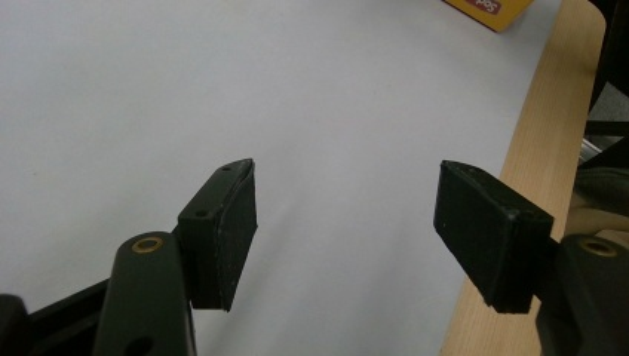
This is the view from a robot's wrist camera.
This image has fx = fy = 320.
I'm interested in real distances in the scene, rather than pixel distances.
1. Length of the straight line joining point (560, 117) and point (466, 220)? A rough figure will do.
Approx. 266 mm
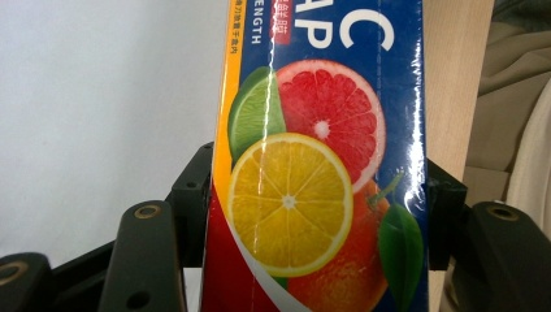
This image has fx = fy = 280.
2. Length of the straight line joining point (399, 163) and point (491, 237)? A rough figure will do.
Approx. 25 mm
